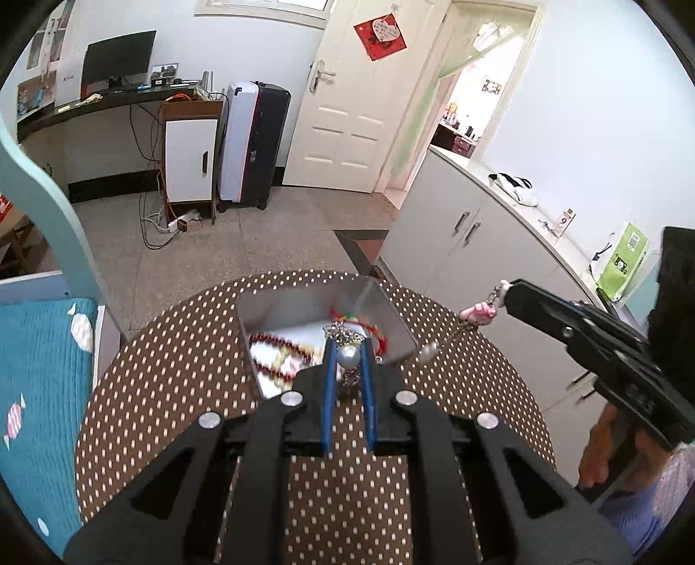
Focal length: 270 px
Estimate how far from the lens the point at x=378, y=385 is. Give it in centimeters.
Looks like 9 cm.
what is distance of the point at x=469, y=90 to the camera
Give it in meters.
Depth: 4.01 m.
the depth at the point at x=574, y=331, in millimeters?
The camera is 93 mm from the point at x=574, y=331.
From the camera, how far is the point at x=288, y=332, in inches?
Estimated at 11 in.
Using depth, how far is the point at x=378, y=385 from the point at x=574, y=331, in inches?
Estimated: 4 in.
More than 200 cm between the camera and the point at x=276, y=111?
No
